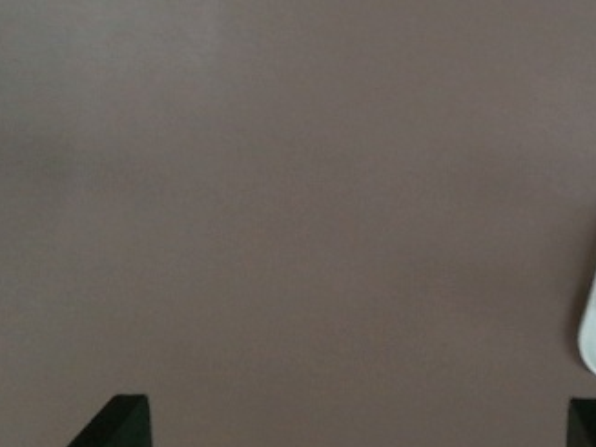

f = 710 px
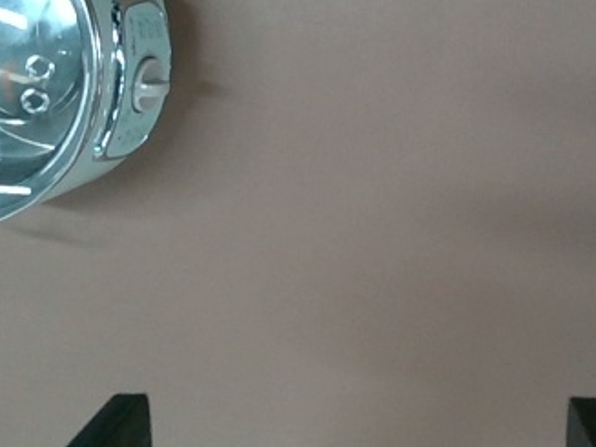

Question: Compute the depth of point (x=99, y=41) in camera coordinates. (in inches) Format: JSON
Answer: {"answer_in": 18.3}

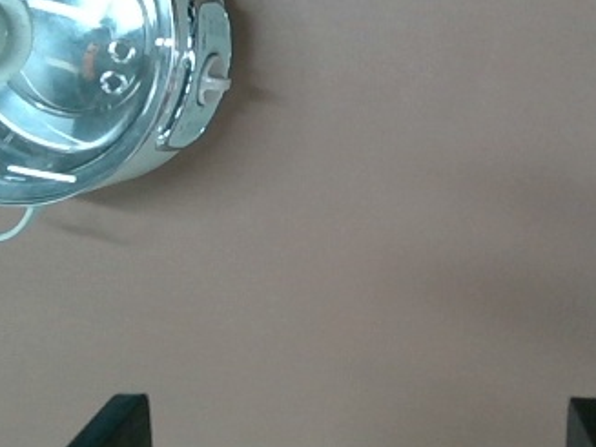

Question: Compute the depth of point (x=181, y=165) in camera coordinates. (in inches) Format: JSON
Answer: {"answer_in": 25.3}

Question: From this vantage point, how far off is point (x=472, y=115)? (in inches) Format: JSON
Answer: {"answer_in": 23.2}

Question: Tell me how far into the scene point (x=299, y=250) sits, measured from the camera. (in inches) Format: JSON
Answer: {"answer_in": 25.3}

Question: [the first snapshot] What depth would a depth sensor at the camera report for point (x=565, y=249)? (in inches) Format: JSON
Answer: {"answer_in": 19.2}

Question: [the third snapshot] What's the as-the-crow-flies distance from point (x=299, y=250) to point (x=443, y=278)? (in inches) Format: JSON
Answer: {"answer_in": 5.2}

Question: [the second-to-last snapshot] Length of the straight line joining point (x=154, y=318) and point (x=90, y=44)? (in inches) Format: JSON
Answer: {"answer_in": 11.4}

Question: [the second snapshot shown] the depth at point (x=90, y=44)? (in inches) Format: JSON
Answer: {"answer_in": 18.2}

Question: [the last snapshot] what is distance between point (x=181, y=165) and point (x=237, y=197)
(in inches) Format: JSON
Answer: {"answer_in": 2.3}

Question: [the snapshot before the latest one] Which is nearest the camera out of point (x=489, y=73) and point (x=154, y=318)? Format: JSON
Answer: {"answer": "point (x=489, y=73)"}

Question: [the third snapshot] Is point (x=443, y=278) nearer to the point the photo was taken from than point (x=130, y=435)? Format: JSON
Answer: {"answer": false}

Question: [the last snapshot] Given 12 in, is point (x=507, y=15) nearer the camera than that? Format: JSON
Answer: {"answer": false}

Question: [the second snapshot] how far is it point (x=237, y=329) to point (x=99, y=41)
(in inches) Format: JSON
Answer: {"answer_in": 11.7}

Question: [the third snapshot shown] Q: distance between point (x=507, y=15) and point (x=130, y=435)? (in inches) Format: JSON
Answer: {"answer_in": 20.1}

